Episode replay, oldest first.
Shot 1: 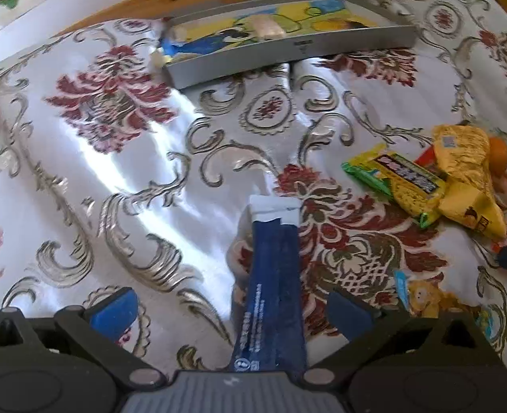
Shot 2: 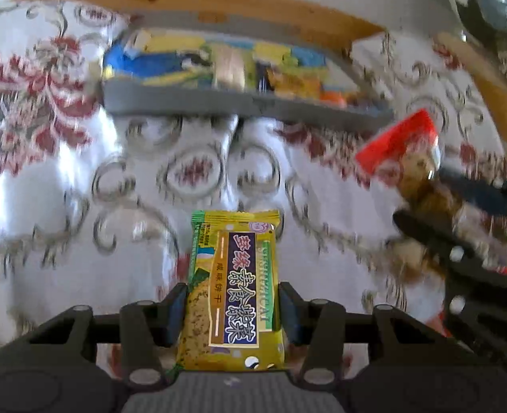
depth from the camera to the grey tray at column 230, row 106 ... 11.7 in
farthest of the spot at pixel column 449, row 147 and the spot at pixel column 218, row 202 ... the spot at pixel column 449, row 147
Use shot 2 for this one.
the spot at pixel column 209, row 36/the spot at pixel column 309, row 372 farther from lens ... the spot at pixel column 209, row 36
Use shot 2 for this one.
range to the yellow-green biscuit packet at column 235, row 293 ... 5.6 in
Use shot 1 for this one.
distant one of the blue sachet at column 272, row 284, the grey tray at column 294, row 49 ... the grey tray
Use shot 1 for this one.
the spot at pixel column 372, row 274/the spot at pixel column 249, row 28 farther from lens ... the spot at pixel column 249, row 28
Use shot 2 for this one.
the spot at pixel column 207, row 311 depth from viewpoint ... 5.2 in
